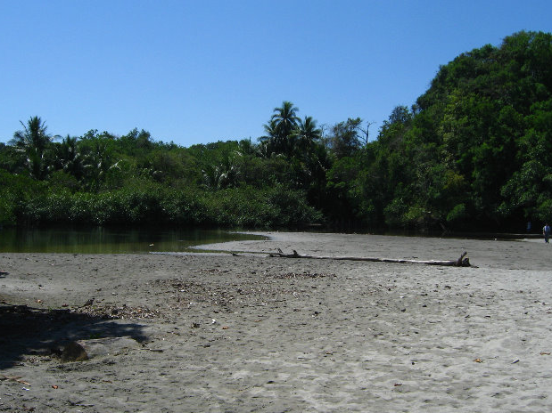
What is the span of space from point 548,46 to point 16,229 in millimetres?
54811

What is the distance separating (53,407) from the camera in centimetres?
502

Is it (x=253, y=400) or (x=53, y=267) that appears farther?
(x=53, y=267)

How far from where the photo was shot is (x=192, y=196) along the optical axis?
54.4 m

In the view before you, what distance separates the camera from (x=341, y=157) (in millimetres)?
74369

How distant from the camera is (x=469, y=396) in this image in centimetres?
567

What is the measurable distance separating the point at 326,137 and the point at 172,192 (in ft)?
99.2

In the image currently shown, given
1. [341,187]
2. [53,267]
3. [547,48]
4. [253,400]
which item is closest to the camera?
[253,400]

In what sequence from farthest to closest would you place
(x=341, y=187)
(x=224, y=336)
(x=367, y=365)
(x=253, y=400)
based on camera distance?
(x=341, y=187), (x=224, y=336), (x=367, y=365), (x=253, y=400)

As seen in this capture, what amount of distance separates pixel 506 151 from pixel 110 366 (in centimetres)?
5204

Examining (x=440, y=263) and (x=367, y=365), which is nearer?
(x=367, y=365)

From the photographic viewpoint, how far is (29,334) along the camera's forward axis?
8.06 meters

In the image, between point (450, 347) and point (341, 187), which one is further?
point (341, 187)

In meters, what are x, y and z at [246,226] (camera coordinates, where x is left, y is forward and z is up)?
(3.08, 55.18, -2.10)

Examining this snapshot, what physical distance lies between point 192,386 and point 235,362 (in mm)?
1041

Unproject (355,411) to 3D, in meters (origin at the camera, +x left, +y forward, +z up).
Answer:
(-0.79, 5.22, -2.04)

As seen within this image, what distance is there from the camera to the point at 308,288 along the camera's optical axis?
12.9 metres

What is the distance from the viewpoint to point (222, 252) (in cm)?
2550

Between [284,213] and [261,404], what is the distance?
177 ft

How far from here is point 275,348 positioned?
298 inches

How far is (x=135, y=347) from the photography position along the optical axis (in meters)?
7.47

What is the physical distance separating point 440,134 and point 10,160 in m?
53.4

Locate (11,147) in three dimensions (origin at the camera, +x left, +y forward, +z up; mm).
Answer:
(32831, 65080, 7346)
